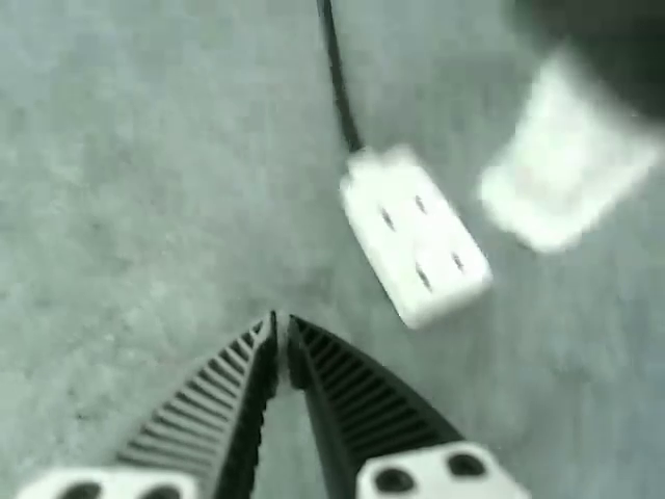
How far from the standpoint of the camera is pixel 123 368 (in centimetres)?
16.3

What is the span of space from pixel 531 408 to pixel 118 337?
14.2 cm

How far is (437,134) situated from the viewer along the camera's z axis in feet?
0.582

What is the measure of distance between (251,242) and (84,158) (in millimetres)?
75

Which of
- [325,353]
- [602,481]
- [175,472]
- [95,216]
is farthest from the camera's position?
[95,216]

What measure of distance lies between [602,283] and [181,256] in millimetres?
149

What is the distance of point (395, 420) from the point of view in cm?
8.9

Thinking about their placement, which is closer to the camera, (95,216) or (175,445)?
(175,445)

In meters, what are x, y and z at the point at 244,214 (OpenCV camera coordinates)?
(-0.032, -0.013, 0.174)

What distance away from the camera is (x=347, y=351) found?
113mm

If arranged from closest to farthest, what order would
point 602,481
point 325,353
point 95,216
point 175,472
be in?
point 175,472
point 325,353
point 602,481
point 95,216

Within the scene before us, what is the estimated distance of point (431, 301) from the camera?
14.2 centimetres

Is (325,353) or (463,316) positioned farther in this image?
(463,316)

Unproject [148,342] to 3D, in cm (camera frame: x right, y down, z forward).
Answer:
(-6.4, 3.3, 16.5)

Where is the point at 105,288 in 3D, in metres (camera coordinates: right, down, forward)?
(-0.081, 0.014, 0.171)

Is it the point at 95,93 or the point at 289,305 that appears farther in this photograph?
the point at 95,93

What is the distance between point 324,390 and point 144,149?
129 millimetres

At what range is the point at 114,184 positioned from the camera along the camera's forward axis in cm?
18.0

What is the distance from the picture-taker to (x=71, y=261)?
17.4cm

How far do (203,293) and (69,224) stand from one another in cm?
5.9

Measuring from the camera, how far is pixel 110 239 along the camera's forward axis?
0.574 feet

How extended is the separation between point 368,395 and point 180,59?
0.158m

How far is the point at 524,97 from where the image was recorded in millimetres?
179
